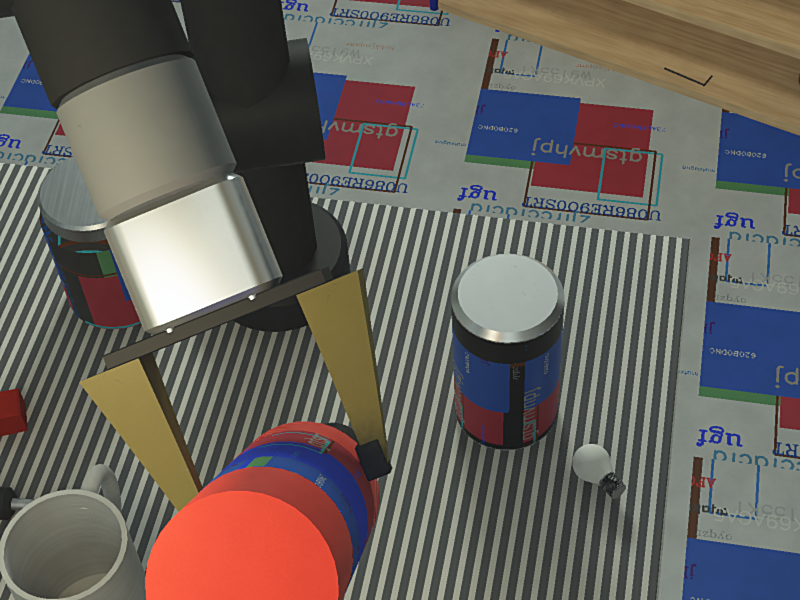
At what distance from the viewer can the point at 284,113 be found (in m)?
0.861

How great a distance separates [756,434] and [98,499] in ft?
4.097

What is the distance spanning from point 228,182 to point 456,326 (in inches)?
12.92

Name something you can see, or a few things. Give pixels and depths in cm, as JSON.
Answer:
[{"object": "bulb", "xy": [597, 469], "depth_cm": 89.3}, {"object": "bottle", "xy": [272, 522], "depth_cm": 44.7}]

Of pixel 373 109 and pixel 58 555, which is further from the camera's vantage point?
pixel 373 109

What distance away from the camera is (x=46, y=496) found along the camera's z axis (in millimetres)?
810

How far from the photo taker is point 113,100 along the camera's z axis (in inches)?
20.87

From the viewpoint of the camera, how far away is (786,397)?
1.919 metres

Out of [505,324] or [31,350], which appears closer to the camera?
[505,324]

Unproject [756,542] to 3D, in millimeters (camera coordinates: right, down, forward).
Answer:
(436, 296, 1791)

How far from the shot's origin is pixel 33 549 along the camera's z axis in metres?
0.828

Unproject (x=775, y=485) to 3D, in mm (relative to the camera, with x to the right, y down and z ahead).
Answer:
(471, 233, 1839)

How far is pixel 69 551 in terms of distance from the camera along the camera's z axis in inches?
33.65

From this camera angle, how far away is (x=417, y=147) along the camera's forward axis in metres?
2.234

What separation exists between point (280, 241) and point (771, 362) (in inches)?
45.77

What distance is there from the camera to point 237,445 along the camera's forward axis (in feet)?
3.084

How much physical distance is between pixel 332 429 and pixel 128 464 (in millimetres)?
389

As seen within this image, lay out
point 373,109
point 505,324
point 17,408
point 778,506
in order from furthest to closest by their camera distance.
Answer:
point 373,109 > point 778,506 > point 17,408 > point 505,324
